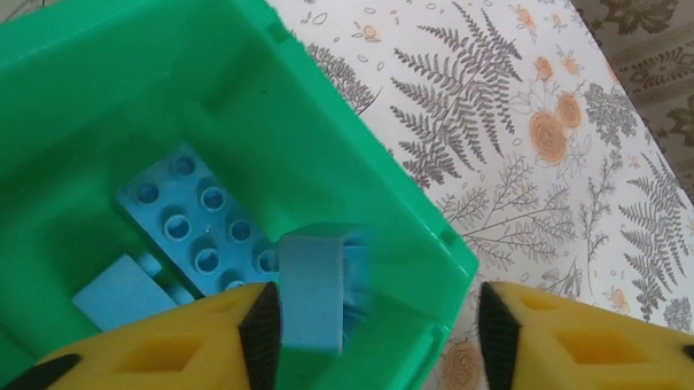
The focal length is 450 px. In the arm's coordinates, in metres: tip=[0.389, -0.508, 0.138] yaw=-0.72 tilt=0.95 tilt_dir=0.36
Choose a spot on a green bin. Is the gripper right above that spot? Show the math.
Green bin: at (138, 59)
Where the gripper would land: (330, 303)
Error right in the picture ≈ -0.051 m
Error up in the picture ≈ 0.075 m
Picture right, in the arm's axes = (cos(yaw), sin(yaw)) = (cos(-0.72), sin(-0.72)) = (0.752, -0.659)
Picture up, in the arm's axes = (-sin(yaw), cos(yaw)) = (0.659, 0.752)
Move = error right × picture right + error up × picture up = -0.051 × (0.752, -0.659) + 0.075 × (0.659, 0.752) = (0.011, 0.090) m
Goal = tip + move = (0.389, -0.508) + (0.011, 0.090) = (0.400, -0.418) m
Distance to move = √(0.011² + 0.090²) = 0.091 m
Lined up (within 0.02 m)? 0.091 ≥ 0.02, so no
